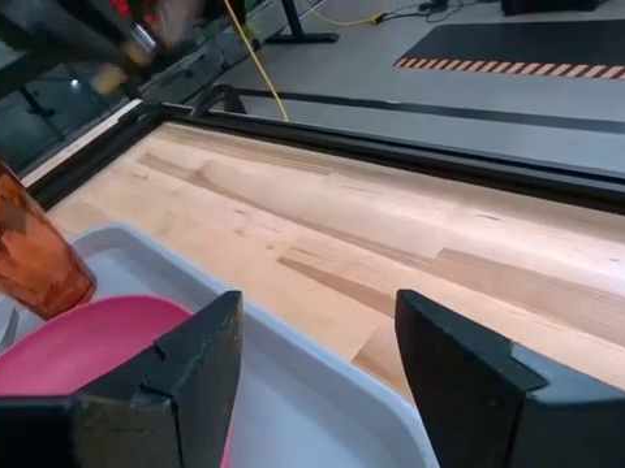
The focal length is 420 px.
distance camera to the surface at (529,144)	168.6 centimeters.
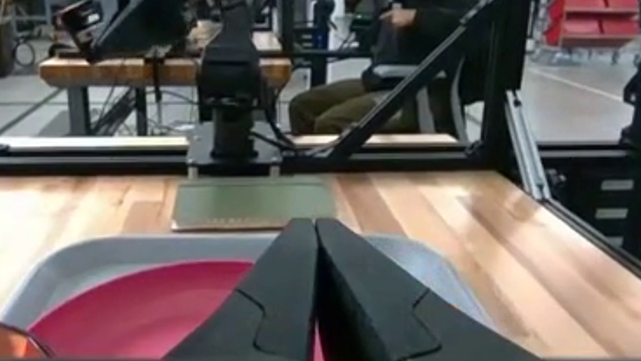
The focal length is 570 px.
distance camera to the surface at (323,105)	229.1 centimeters.
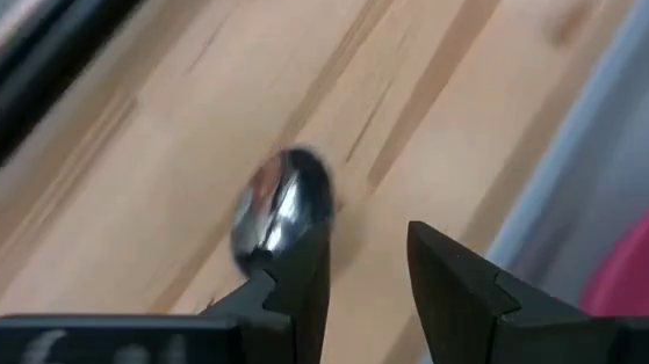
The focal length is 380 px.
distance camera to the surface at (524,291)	6.5 centimeters.
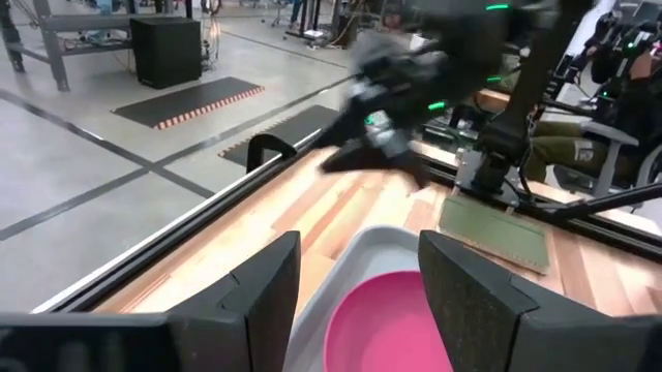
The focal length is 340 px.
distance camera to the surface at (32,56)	290.9 centimeters.
